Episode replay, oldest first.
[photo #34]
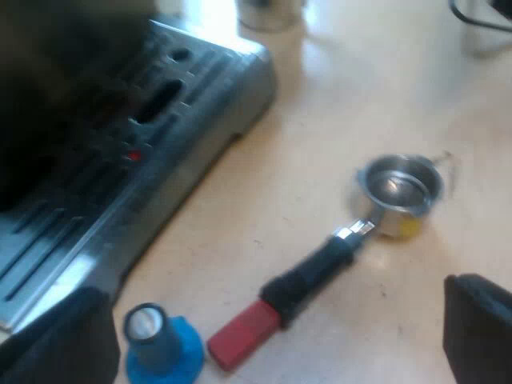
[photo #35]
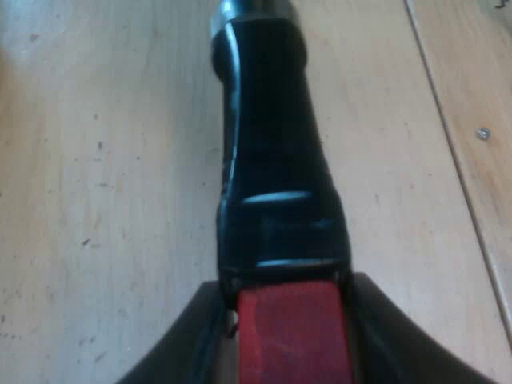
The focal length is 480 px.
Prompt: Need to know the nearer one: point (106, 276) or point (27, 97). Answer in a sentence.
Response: Checking point (106, 276) against point (27, 97), the one with less depth is point (106, 276).

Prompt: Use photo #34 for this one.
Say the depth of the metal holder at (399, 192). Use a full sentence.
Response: The camera's distance to the metal holder at (399, 192) comes out to 366 mm.

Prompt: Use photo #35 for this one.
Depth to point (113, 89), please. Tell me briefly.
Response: Measured from the camera, point (113, 89) is 263 mm away.

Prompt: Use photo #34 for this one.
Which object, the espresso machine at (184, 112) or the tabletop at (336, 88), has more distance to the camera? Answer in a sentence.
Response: Seen from the camera, of the espresso machine at (184, 112) and the tabletop at (336, 88) the further one is the tabletop.

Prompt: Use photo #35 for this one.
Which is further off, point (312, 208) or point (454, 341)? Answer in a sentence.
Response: Of point (312, 208) and point (454, 341), the camera is farther from point (454, 341).

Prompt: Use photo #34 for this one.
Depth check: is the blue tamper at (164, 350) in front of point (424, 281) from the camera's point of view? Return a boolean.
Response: True

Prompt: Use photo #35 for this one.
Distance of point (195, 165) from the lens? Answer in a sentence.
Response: Relative to the camera, point (195, 165) sits at a depth of 245 mm.

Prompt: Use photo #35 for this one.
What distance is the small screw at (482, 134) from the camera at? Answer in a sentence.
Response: The small screw at (482, 134) is at a depth of 242 mm.

